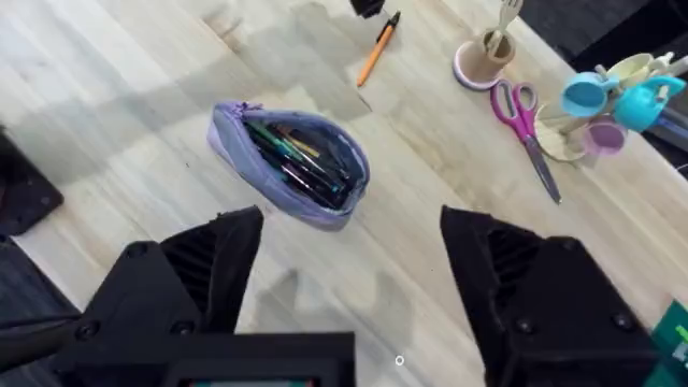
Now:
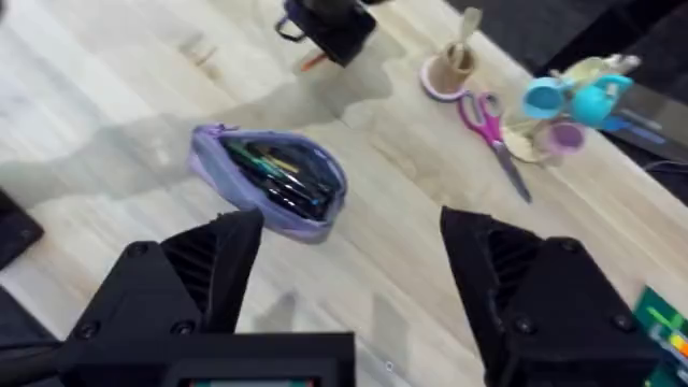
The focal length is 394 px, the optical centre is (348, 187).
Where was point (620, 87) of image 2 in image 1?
[671, 90]
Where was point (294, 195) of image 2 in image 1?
[313, 180]
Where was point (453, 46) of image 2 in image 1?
[490, 33]
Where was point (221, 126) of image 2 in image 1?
[244, 104]
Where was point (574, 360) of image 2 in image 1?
on the gripper
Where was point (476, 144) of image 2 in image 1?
[506, 138]
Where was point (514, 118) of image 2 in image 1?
[549, 113]
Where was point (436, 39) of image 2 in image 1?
[472, 22]
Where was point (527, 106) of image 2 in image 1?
[565, 102]
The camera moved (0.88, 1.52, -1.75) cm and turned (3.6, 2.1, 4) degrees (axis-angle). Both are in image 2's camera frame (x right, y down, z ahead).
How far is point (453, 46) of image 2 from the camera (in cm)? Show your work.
Match in image 1: (490, 33)
Lens distortion: small
Corrected for the turn = (490, 33) rotated by (-3.6, -2.1, -4) degrees = (461, 54)
Shift in x = 461 − 453 = 8 px, too small to triangulate
Depth by eye ≈ 59.5 cm
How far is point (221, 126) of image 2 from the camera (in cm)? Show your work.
Match in image 1: (244, 104)
Lens distortion: small
Corrected for the turn = (244, 104) rotated by (-3.6, -2.1, -4) degrees = (225, 137)
Shift in y = 137 − 126 = 11 px
Pixels from centre = 137 − 187 = -50 px
Depth = (focal length × move down − pixels from centre × move ahead) ÷ shift = (394 × 1.52 − (-50) × (-1.75)) ÷ 11 = (598.88 − 87.5) ÷ 11 = 511.38 ÷ 11 = 46.5 cm
